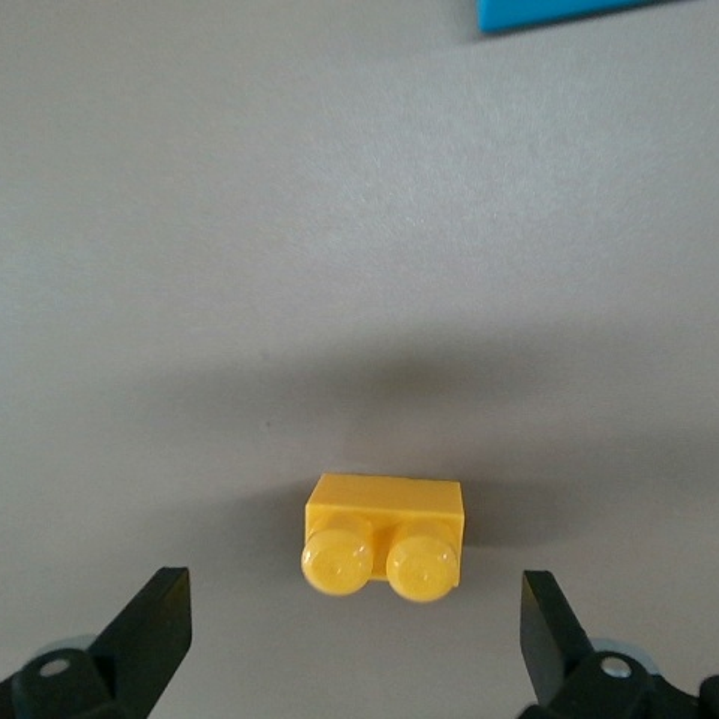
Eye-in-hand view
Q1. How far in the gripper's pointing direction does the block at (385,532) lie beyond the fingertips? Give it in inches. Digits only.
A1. 2.7

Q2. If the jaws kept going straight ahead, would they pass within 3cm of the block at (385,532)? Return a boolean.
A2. True

